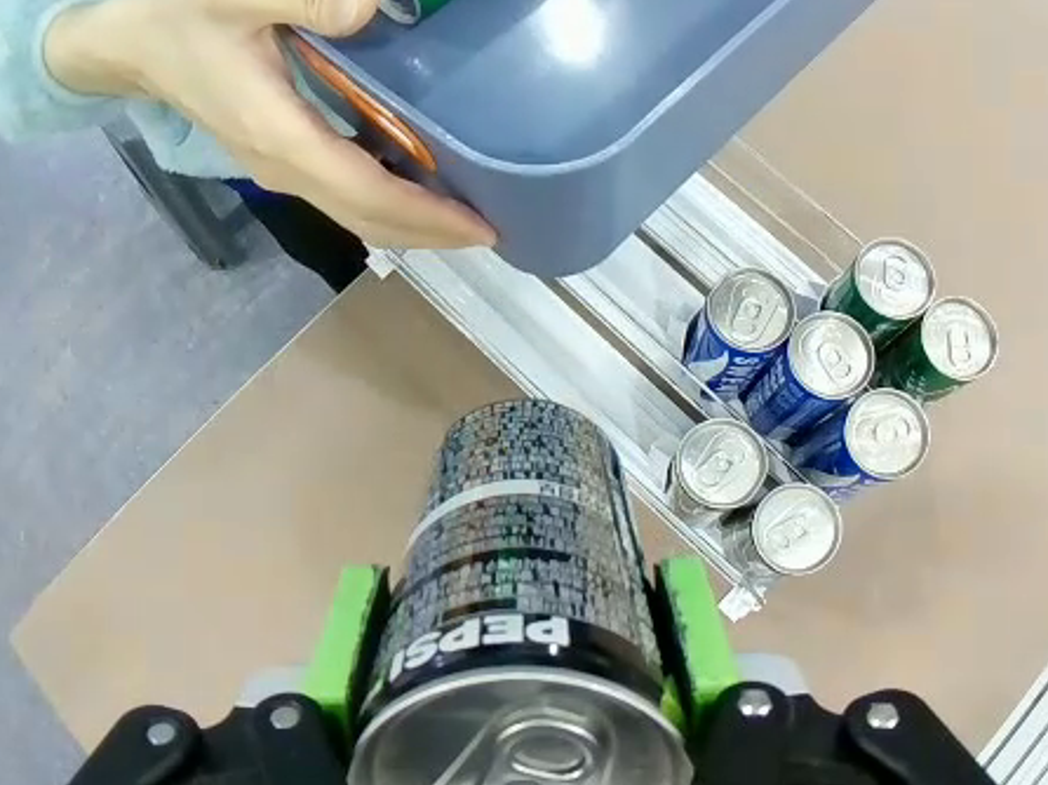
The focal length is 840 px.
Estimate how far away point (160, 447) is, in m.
1.53
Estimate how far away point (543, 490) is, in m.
0.15
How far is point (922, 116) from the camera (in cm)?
65.6
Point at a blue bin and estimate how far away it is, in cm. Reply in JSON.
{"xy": [565, 92], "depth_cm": 38.5}
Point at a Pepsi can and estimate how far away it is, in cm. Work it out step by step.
Pixel: (743, 323)
Opposite edges: (706, 306), (771, 356)
Size in pixels = sqrt((771 - 706)**2 + (356 - 306)**2) = 82 px
True size ~ 4.7 cm
Distance from the camera = focal length * true size / size in pixels = 840 * 4.7 / 82 = 48.1 cm
